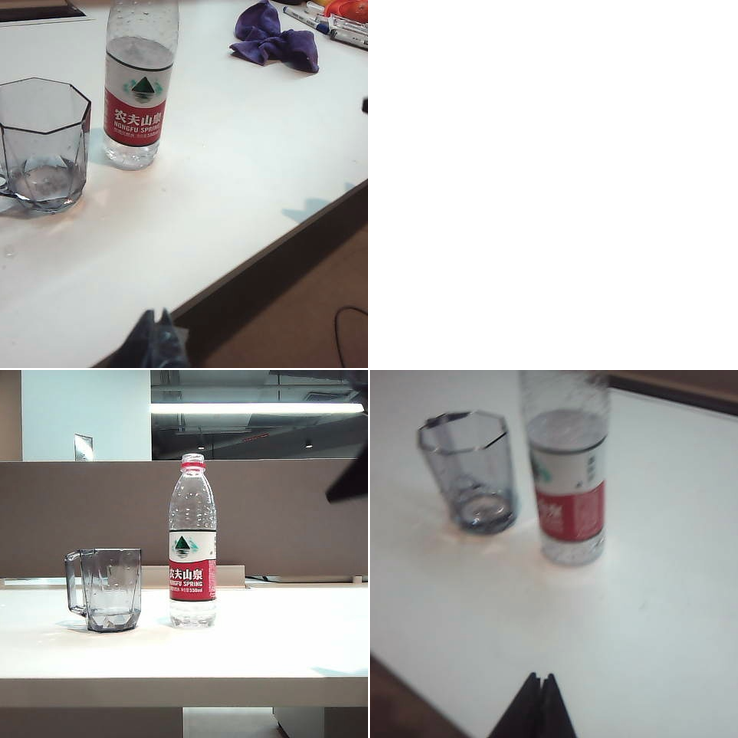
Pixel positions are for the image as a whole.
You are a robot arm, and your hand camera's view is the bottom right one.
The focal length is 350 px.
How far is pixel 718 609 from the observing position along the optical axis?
0.283 m

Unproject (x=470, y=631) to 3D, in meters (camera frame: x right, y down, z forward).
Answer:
(-0.067, 0.063, 0.286)

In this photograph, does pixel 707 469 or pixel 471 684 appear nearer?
pixel 471 684

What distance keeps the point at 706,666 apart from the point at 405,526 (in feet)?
1.055

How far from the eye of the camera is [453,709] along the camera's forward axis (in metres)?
0.243

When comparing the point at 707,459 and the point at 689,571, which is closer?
the point at 689,571

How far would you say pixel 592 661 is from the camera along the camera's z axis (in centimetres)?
25.9

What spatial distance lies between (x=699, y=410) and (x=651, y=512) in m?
0.271

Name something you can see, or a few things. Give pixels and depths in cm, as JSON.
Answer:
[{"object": "mug", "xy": [475, 474], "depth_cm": 31.1}, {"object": "bottle", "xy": [569, 485], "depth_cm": 25.7}]

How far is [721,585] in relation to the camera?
29.9 cm

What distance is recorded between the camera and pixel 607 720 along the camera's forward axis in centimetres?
22.9

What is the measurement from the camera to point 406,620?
0.980 feet

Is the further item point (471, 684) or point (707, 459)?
point (707, 459)

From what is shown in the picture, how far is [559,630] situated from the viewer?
0.280 meters

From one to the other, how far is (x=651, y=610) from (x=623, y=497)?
156 millimetres

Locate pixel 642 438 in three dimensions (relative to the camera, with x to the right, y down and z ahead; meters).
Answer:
(0.124, -0.163, 0.485)

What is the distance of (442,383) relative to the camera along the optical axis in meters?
0.661

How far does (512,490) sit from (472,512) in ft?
0.151
